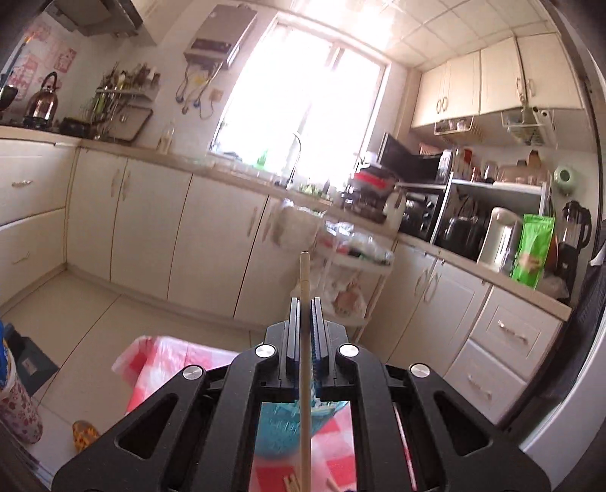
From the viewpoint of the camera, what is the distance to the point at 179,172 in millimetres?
929

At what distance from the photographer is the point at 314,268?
1.04 m

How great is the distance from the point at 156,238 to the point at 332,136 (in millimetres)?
1433

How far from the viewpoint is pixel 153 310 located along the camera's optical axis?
103.9 centimetres

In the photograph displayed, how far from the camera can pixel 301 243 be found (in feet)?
3.30

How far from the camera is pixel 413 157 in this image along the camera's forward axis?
157.2 cm

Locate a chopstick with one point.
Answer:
(304,287)

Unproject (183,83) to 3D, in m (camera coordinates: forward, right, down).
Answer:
(1.196, -0.835, -1.150)

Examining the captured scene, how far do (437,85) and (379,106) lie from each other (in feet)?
1.81

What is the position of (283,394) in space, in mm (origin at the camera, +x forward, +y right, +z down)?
(67, -6, 50)

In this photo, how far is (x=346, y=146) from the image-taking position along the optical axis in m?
1.72

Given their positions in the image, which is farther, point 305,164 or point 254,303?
point 305,164

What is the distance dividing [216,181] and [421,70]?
2.04 metres

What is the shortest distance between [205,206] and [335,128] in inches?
48.33

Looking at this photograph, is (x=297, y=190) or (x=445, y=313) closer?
(x=445, y=313)

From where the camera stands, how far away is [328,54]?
1.49 metres

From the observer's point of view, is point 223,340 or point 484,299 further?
point 223,340

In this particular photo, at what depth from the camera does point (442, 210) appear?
116.7 centimetres

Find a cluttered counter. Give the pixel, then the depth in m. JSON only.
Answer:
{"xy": [455, 226], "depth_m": 1.064}
